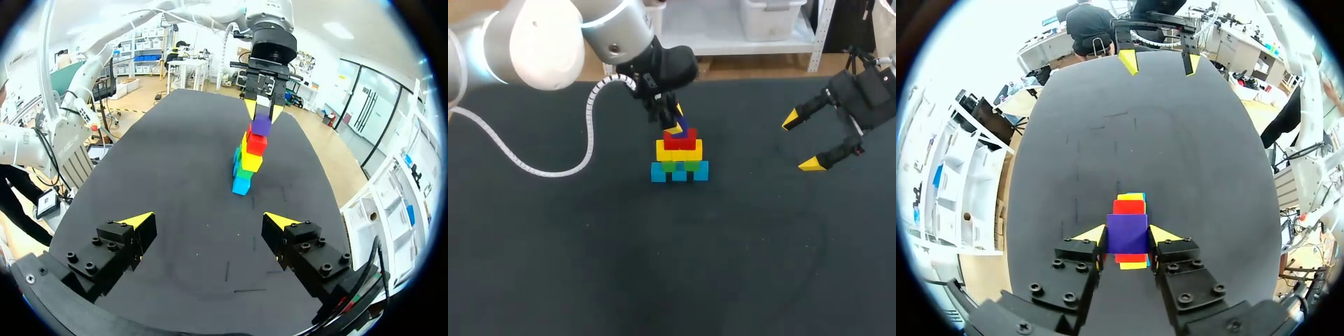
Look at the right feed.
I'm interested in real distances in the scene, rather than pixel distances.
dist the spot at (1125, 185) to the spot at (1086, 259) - 8 inches
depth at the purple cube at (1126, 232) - 4 inches
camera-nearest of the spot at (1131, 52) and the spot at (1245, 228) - the spot at (1131, 52)
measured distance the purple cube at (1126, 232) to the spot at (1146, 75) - 18 inches
